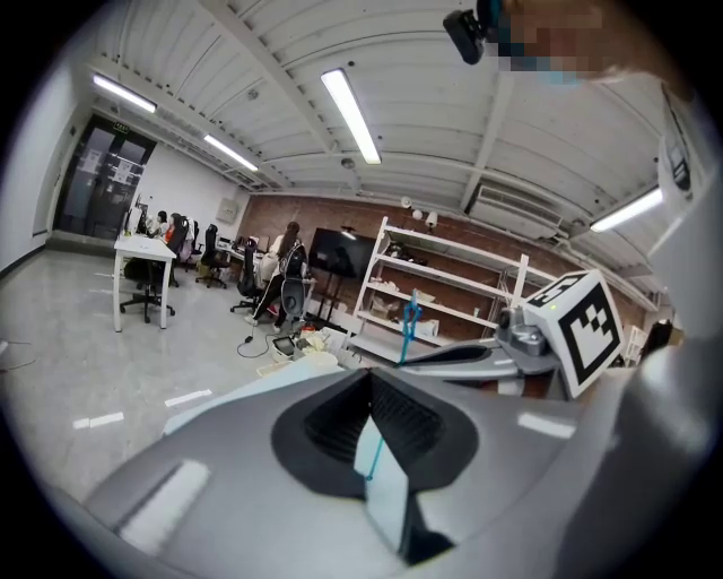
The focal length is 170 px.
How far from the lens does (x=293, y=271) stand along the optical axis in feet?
6.554

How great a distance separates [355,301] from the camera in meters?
3.010

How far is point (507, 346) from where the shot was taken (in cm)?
12.8

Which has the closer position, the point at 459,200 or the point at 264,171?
the point at 459,200

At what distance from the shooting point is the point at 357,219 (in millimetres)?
3112

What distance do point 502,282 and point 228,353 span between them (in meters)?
3.614

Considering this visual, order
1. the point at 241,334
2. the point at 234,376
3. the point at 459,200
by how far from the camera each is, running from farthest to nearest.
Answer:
the point at 459,200 > the point at 241,334 > the point at 234,376

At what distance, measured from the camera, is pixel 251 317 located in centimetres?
208.5

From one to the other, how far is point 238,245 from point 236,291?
1288mm

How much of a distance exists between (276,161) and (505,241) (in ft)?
14.144

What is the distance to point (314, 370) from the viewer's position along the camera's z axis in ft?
1.784

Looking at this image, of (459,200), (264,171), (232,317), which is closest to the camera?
(232,317)

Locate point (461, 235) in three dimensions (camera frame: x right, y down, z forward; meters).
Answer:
(1.607, -0.880, 2.539)

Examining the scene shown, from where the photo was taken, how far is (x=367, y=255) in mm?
2551

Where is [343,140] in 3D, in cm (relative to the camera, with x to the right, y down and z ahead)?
(-28.6, -209.2, 195.5)

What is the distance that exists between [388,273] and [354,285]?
643 millimetres

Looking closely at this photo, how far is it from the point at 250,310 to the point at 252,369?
147.2cm

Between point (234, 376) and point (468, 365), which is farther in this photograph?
point (234, 376)

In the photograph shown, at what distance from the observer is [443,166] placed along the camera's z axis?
6.267 ft

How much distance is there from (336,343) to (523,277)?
262.6 centimetres

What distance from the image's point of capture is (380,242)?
2.309 m

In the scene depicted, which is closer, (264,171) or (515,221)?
(515,221)

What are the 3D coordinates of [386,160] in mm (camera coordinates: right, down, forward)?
(333, -1903, 2158)
